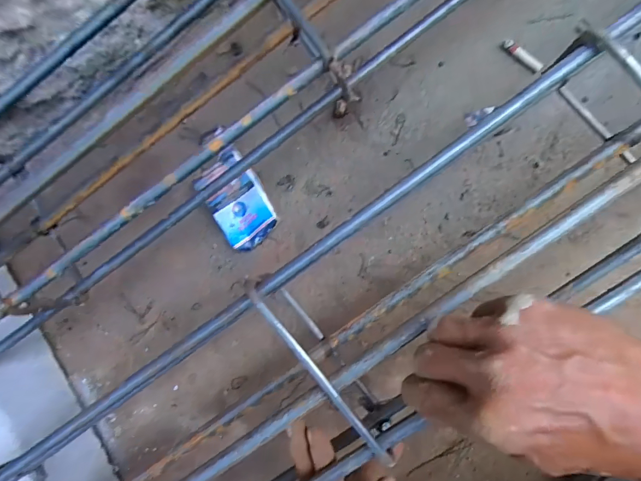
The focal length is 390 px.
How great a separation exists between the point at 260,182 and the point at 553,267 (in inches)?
11.19

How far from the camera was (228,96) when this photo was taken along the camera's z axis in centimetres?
41.1

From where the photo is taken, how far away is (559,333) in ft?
0.572

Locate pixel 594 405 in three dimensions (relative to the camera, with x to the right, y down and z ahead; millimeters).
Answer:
(111, 67, 160)

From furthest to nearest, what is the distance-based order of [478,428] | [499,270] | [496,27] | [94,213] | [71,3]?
1. [94,213]
2. [496,27]
3. [71,3]
4. [499,270]
5. [478,428]

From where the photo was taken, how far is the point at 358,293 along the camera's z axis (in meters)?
0.378

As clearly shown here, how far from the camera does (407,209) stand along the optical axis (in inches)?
14.70

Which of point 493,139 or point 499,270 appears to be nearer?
point 499,270

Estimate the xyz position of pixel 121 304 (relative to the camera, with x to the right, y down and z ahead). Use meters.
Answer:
(-0.211, 0.068, 0.417)

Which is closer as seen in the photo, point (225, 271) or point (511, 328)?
point (511, 328)

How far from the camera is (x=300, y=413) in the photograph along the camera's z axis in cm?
24.7

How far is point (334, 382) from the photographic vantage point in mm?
242

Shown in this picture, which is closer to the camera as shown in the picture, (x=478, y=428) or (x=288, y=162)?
(x=478, y=428)

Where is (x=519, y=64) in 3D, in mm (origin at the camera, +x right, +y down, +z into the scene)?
(182, -161, 359)

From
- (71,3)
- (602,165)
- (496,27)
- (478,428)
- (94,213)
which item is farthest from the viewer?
(94,213)

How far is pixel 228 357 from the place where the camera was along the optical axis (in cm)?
40.2

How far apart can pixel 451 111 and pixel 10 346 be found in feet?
1.558

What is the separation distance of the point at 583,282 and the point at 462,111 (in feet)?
0.614

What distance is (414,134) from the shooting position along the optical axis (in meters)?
0.375

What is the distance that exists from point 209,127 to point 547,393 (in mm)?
387

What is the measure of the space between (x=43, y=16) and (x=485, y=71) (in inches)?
15.22

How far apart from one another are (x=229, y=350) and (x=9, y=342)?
202 mm

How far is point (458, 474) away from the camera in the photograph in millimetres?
355
